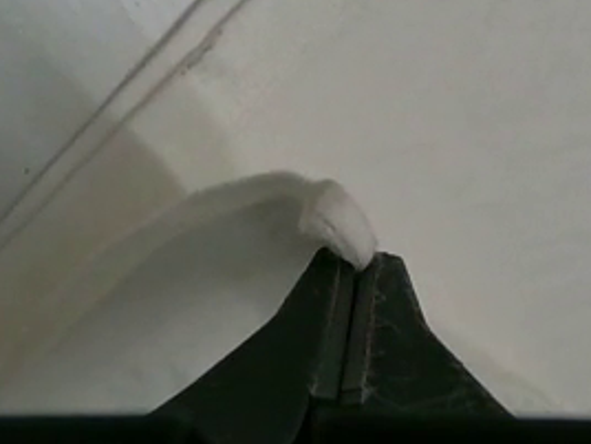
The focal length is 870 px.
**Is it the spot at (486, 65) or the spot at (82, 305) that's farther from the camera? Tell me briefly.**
The spot at (486, 65), by depth.

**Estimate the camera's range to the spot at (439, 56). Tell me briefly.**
The spot at (439, 56) sits about 20.3 cm away.

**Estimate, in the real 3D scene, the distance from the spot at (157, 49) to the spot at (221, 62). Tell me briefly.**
Straight line: 1.4 cm.

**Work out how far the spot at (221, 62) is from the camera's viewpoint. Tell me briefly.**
Estimated at 17.3 cm.

